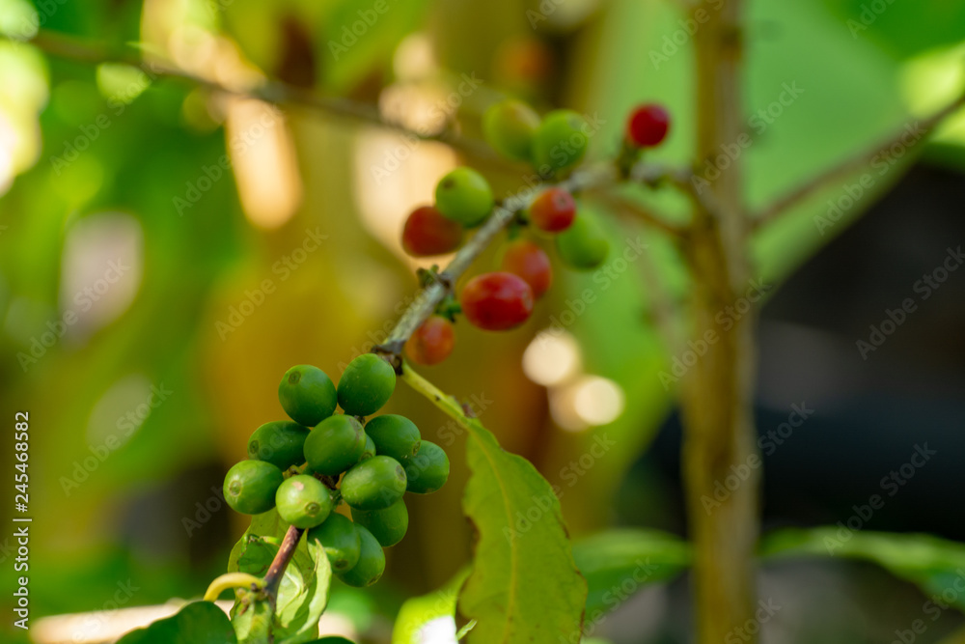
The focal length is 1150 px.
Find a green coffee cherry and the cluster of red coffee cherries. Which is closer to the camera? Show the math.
Green coffee cherry: pixel (307, 395), depth ≈ 21.6 cm
Cluster of red coffee cherries: pixel (541, 216), depth ≈ 26.6 cm
Comparison: 21.6 < 26.6
Closer: green coffee cherry
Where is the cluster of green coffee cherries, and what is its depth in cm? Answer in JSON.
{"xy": [340, 465], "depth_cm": 20.7}
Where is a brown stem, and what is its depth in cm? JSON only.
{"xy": [482, 242], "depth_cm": 24.3}
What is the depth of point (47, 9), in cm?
39.1
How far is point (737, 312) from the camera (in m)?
0.365
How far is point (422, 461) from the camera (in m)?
0.221
